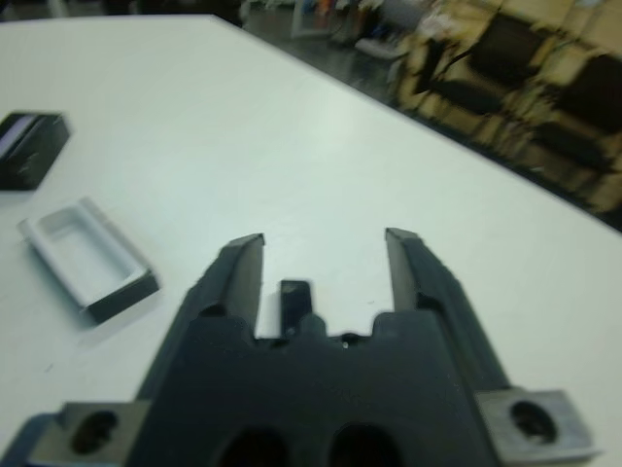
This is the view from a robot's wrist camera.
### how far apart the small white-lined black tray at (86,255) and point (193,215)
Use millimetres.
91 millimetres.

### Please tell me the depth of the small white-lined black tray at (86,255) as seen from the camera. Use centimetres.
22.4 centimetres.

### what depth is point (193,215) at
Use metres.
0.282 metres.

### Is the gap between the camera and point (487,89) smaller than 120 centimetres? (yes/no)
No.

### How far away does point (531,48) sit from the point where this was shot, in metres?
1.885 metres.

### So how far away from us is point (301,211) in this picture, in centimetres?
32.0 centimetres.

